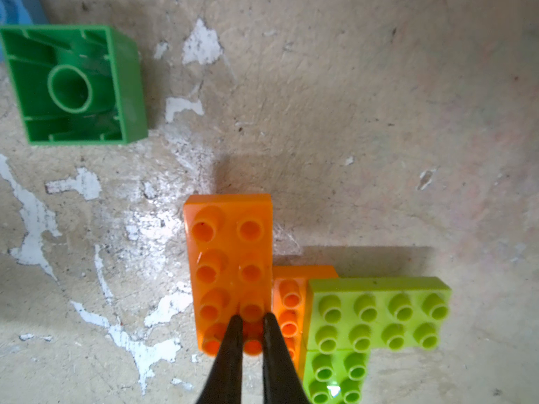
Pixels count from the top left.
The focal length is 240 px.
The lime green brick at (381, 312) stays where it is. Does the orange lego brick at (227, 221) need to be moved left or right to reach it?
right
Is the lime green brick at (381, 312) narrow enough for a 0.54 in grip? True or false?
false
Which way in the image, up or down, should the robot move the orange lego brick at (227, 221) to put it at the lime green brick at (381, 312)?
down
